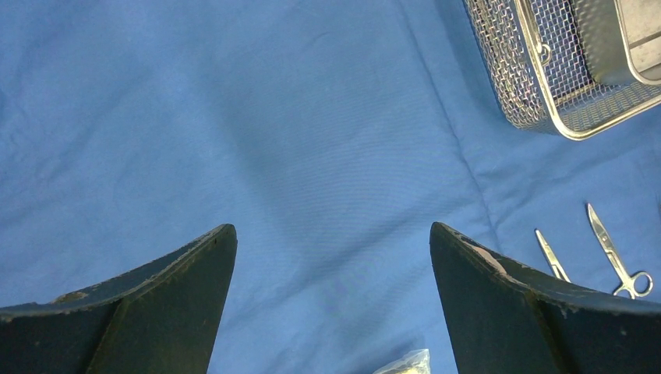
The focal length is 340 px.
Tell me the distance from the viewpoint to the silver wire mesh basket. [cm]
Approx. 24.0 cm
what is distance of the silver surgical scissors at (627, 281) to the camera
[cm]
Approx. 36.1 cm
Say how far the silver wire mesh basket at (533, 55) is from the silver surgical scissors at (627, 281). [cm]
Approx. 28.9 cm
